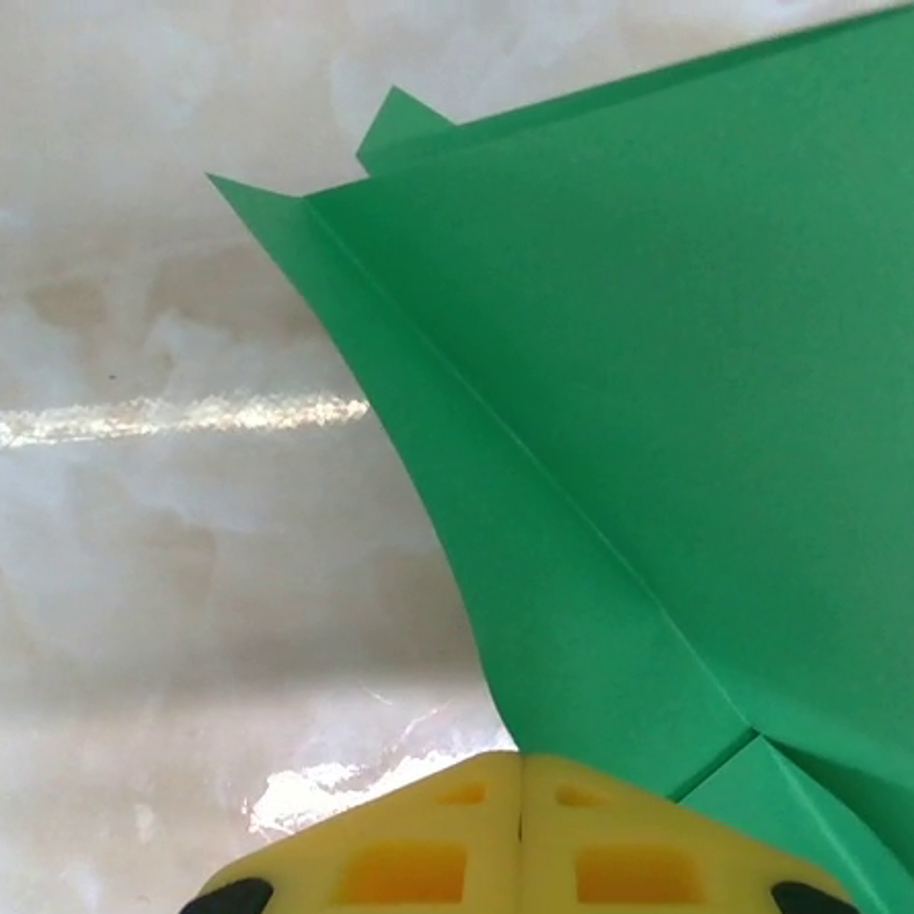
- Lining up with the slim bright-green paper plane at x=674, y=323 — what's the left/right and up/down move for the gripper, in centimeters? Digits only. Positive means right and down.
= (2, -4)
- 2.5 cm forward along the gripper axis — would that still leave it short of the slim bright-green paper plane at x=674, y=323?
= yes
